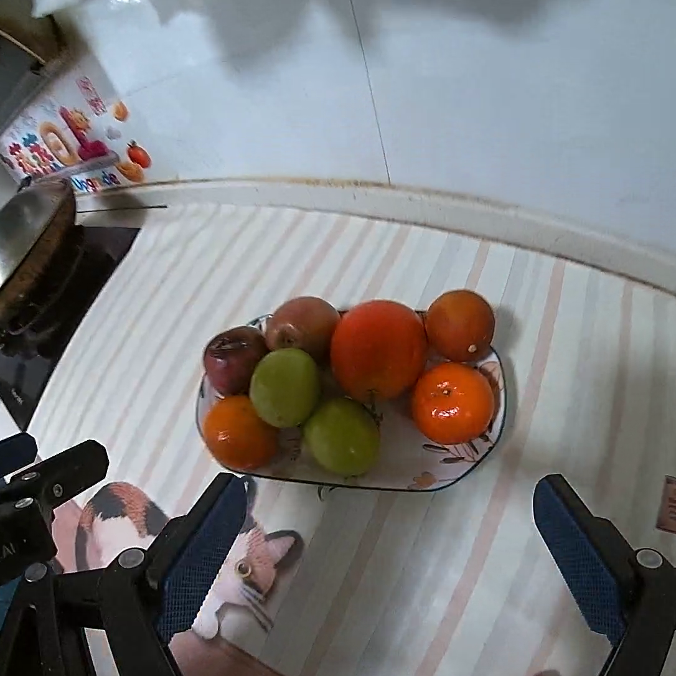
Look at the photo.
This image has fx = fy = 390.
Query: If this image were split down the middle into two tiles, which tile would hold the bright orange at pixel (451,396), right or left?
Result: Right
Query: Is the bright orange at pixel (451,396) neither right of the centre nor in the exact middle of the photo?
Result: No
